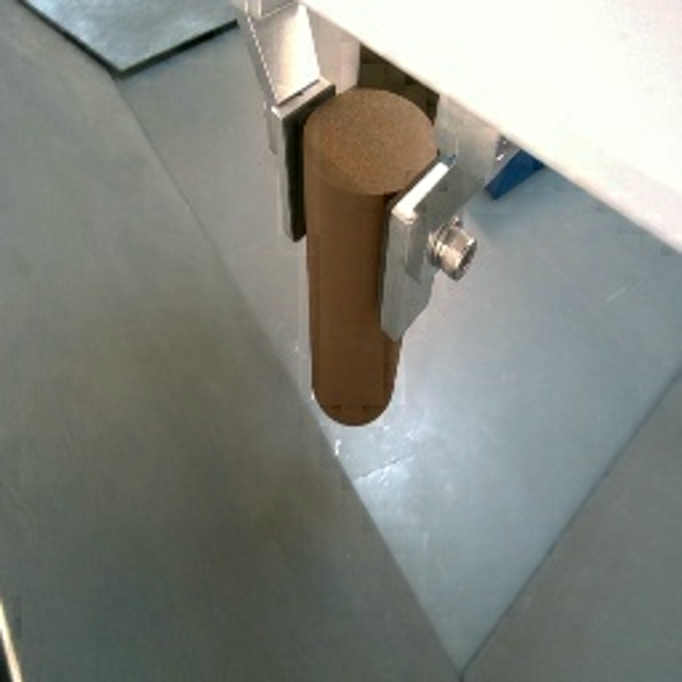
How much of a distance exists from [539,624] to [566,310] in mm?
204

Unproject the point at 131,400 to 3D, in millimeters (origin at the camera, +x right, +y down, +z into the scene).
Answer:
(-150, 34, 308)

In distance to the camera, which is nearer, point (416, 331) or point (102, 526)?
point (102, 526)

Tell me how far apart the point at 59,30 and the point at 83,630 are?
0.502 meters

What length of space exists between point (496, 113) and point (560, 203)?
405mm

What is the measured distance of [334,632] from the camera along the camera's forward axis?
256mm

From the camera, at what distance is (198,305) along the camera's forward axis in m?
0.340

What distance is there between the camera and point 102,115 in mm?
426

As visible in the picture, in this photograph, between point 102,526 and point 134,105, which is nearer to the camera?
point 102,526

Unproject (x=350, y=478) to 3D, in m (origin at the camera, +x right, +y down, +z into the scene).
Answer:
(0.012, 0.074, 0.300)

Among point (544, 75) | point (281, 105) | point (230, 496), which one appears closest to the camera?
point (544, 75)

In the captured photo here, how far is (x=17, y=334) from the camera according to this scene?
32.7cm

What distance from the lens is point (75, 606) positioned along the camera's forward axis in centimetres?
25.7

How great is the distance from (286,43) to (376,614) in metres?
0.242

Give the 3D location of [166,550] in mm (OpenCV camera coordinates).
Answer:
(-109, 103, 271)

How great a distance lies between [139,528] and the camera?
275 millimetres

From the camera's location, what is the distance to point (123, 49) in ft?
1.551

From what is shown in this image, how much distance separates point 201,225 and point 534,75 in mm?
358

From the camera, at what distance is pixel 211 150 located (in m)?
0.421

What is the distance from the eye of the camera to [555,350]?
34.8cm

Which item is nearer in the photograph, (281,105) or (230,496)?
(281,105)

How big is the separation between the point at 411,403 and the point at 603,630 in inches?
6.24

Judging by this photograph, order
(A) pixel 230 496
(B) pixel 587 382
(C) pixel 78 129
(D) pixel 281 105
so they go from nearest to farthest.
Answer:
1. (D) pixel 281 105
2. (A) pixel 230 496
3. (B) pixel 587 382
4. (C) pixel 78 129
